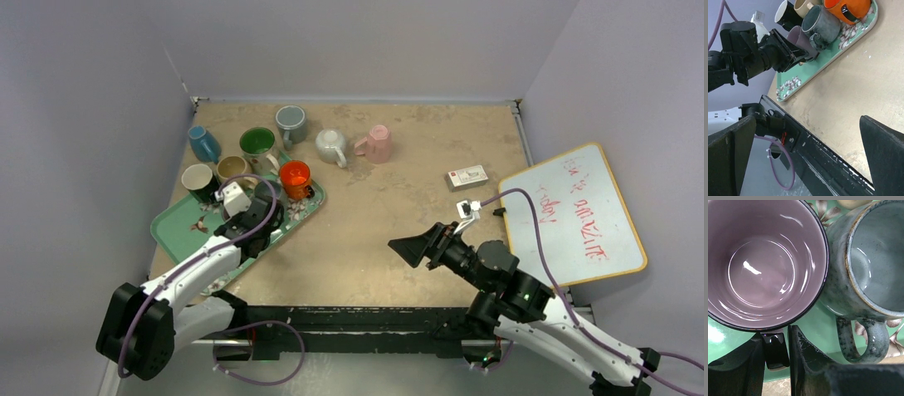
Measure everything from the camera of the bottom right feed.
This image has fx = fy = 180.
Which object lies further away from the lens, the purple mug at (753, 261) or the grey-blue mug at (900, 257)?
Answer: Farther: the grey-blue mug
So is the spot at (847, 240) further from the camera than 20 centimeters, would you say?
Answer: No
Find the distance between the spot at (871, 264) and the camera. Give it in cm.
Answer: 19.9 centimeters, roughly.
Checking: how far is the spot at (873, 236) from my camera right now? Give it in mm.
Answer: Somewhere near 171 millimeters.
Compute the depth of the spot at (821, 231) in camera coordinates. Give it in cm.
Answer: 11.5 centimeters or so.
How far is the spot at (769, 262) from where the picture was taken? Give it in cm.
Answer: Approximately 14.0 centimeters.
